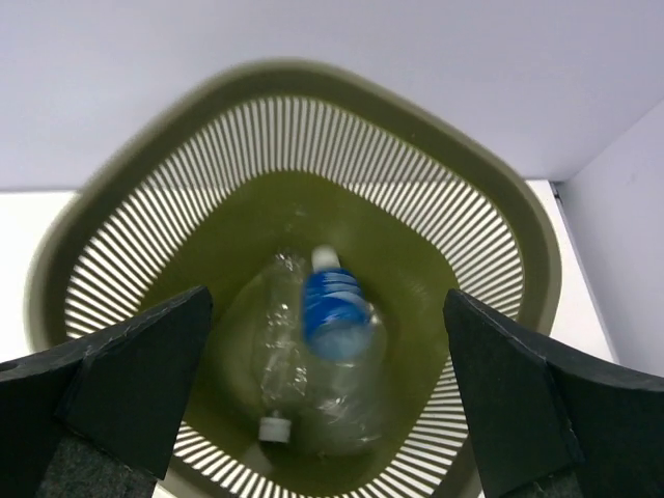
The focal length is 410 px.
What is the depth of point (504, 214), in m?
0.268
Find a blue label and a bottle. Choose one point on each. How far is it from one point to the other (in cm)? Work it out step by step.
Blue label: at (333, 293), depth ≈ 38.7 cm
Bottle: at (344, 331), depth ≈ 38.0 cm
Difference across the image ≈ 3.7 cm
Depth difference = 38.7 - 38.0 = 0.7 cm
Distance = √(difference across the image² + depth difference²) = √(3.7² + 0.7²) = 3.8 cm
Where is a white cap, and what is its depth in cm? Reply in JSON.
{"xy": [324, 256], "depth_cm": 43.0}
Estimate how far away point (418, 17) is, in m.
0.350
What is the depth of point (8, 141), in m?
0.444
